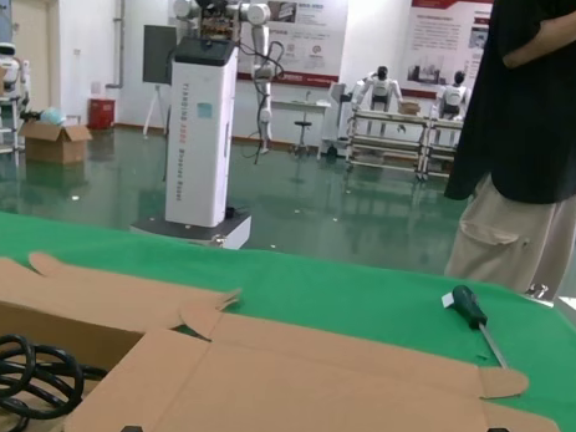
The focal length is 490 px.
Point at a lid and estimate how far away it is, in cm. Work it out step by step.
Position in the image: (312, 422)
Opposite edges: (65, 424), (555, 424)
Size in pixels = 555 - 65 = 490 px
Actual size ≈ 34.7 cm
Depth = focal length * actual size / size in pixels = 490 * 34.7 / 490 = 34.7 cm
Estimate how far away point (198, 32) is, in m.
2.516
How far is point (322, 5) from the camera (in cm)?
600.7
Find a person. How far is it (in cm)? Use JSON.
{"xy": [549, 122], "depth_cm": 117.1}
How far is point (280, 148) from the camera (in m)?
6.468
